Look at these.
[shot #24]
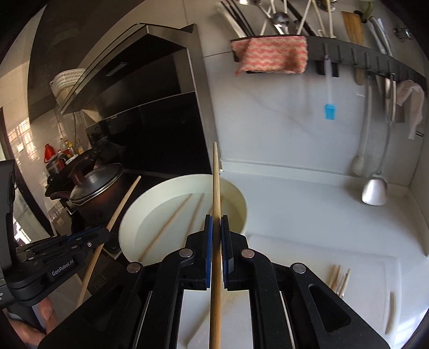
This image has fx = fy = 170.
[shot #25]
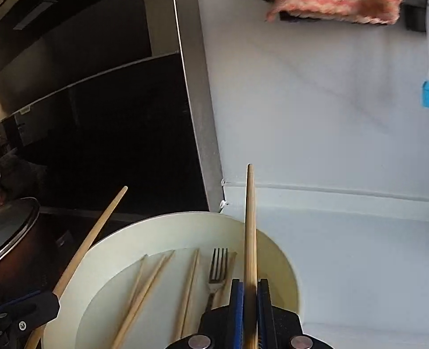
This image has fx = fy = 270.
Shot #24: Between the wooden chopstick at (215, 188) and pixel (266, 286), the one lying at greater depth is the wooden chopstick at (215, 188).
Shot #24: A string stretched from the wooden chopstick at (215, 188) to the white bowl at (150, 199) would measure 321 mm.
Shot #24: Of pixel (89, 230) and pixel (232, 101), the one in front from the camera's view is pixel (89, 230).
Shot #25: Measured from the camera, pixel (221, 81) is 442 mm away.
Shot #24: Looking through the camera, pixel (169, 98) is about 433 mm away.
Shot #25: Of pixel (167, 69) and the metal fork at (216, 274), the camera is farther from pixel (167, 69).
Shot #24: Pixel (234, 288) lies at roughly 66 mm from the camera.
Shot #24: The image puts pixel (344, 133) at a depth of 343 mm.
